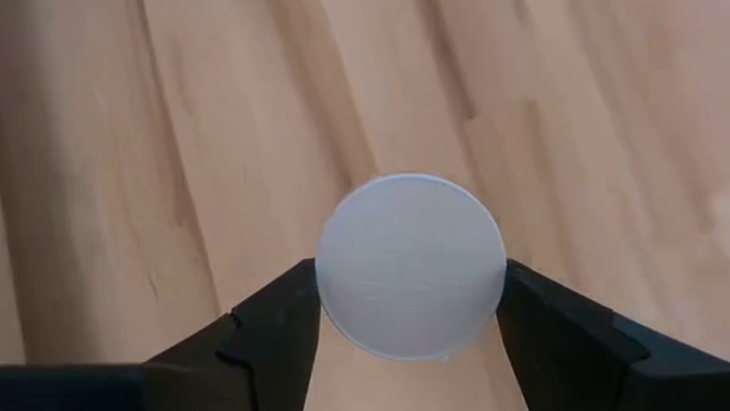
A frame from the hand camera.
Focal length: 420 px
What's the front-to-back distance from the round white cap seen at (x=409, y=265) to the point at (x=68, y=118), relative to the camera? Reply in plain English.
Subtracting the depth of the round white cap seen at (x=409, y=265) from that of the point at (x=68, y=118) gives 13.2 centimeters.

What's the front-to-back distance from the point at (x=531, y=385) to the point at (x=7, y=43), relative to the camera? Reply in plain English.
Subtracting the depth of the point at (x=531, y=385) from that of the point at (x=7, y=43) gives 15.3 centimeters.

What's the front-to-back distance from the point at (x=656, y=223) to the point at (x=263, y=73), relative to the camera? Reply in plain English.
Subtracting the depth of the point at (x=656, y=223) from that of the point at (x=263, y=73) gives 3.0 centimeters.

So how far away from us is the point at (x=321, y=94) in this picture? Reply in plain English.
From the lens, the point at (x=321, y=94) is about 21.3 centimeters away.

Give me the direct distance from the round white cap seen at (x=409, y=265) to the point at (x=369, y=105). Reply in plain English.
The Euclidean distance from the round white cap seen at (x=409, y=265) to the point at (x=369, y=105) measures 12.9 centimeters.

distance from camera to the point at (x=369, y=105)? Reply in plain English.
In this image, the depth of the point at (x=369, y=105) is roughly 21.0 centimeters.

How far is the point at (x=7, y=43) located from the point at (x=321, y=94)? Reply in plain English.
The actual distance between the point at (x=7, y=43) and the point at (x=321, y=94) is close to 18.4 centimeters.

